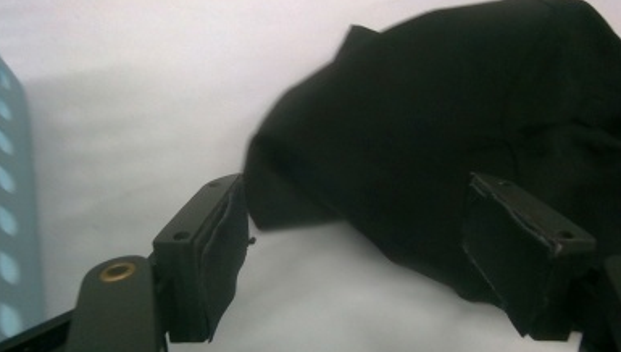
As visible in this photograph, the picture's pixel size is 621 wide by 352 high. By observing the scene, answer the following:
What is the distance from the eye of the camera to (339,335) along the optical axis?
0.13m

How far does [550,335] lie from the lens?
0.225 ft

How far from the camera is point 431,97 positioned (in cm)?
18.6

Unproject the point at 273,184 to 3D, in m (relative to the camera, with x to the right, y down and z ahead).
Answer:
(-0.015, 0.004, 0.147)

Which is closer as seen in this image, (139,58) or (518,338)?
(518,338)

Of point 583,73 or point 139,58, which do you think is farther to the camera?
point 583,73

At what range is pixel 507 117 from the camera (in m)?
0.19

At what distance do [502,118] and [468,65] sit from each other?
0.04 m

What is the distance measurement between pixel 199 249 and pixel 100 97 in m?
0.13

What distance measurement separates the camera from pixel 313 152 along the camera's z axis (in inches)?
6.23

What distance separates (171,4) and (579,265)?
21.5cm

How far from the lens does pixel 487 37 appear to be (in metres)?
0.20

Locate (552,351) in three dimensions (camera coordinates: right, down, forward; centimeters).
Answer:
(9.6, 6.9, 13.4)

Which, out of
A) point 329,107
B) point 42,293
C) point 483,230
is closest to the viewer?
point 483,230

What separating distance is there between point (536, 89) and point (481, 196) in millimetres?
150

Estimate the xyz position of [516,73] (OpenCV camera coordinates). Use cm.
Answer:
(12.0, -5.9, 19.8)

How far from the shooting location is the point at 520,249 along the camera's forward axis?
7.3cm

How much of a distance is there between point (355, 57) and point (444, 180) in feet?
0.27

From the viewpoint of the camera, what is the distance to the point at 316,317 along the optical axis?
13.0 cm

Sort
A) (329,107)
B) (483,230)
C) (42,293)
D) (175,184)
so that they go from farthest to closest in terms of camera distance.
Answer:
(329,107) > (175,184) > (42,293) > (483,230)

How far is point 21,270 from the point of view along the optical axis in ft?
0.35

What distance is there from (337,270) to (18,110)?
139 mm

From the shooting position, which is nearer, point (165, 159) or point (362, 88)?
point (165, 159)
